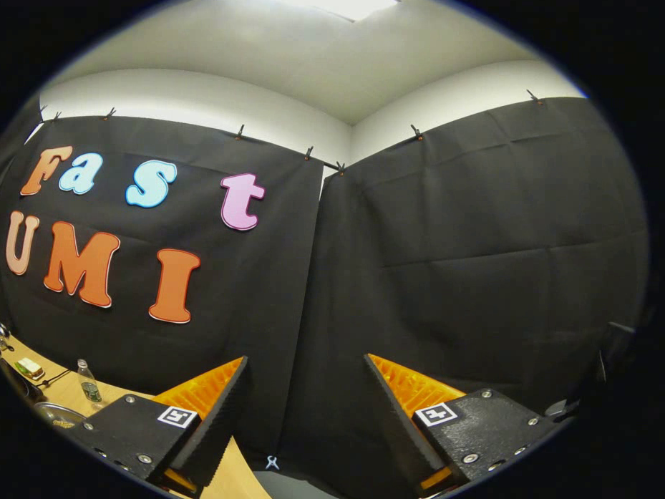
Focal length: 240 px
Which one is deeper in the image, pixel (423,187) or pixel (264,293)? Reply in plain English.
Answer:
In this photo, of pixel (264,293) and pixel (423,187), the more distant one is pixel (264,293).
Estimate how far from the lens pixel (181,228) is. Reply in plain English.
Answer:
The distance between the camera and pixel (181,228) comes out to 75.0 centimetres.
How far away does pixel (343,195) sit from the point where this was shot? Reply in plain English.
Answer:
From the lens, pixel (343,195) is about 114.7 centimetres away.
